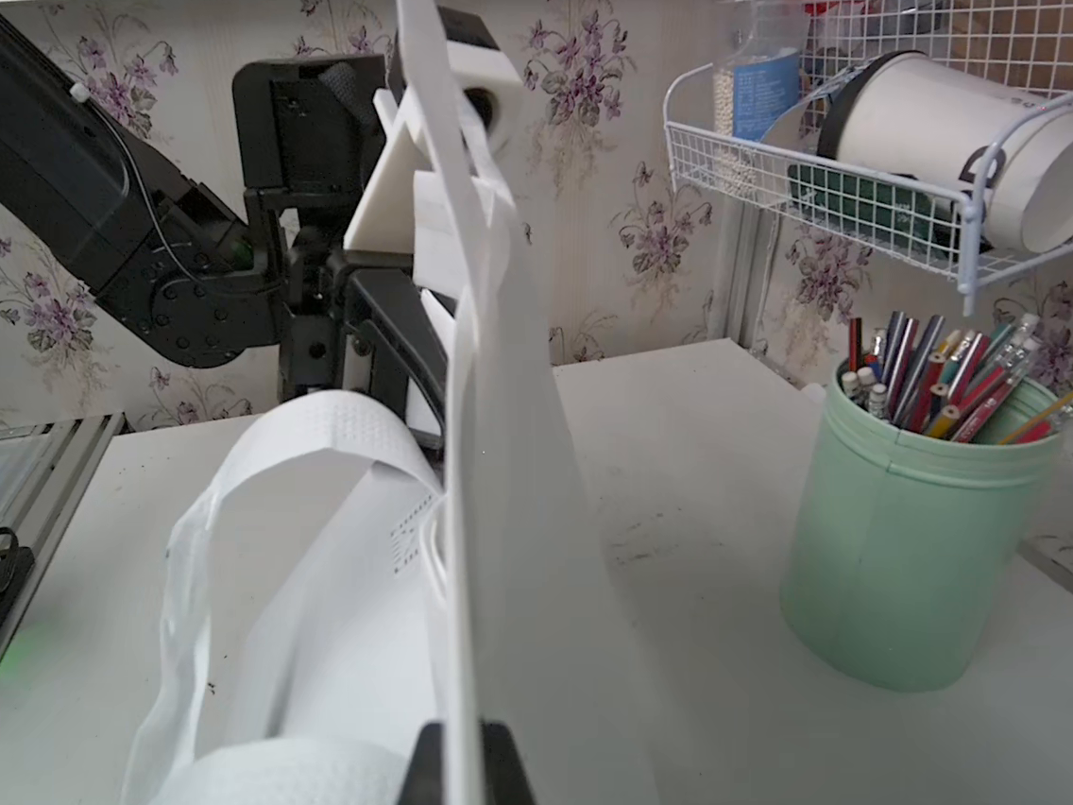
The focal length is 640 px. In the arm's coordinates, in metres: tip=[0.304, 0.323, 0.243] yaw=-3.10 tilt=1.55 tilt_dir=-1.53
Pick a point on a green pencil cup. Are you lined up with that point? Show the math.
Green pencil cup: at (915, 509)
Where the gripper would land, going straight down: below the image
Error right in the image ≈ 0.222 m
Error up in the image ≈ 0.199 m
Image right, in the arm's axes = (cos(yaw), sin(yaw)) = (cos(-3.10), sin(-3.10)) = (-0.999, -0.042)
Image up, in the arm's axes = (-sin(yaw), cos(yaw)) = (0.042, -0.999)
Move = error right × image right + error up × image up = 0.222 × (-0.999, -0.042) + 0.199 × (0.042, -0.999) = (-0.213, -0.208) m
Target = tip + move = (0.304, 0.323) + (-0.213, -0.208) = (0.091, 0.115) m
Distance to move = √((-0.213)² + (-0.208)²) = 0.298 m
Lined up (within 0.02 m)? 0.298 ≥ 0.02, so no
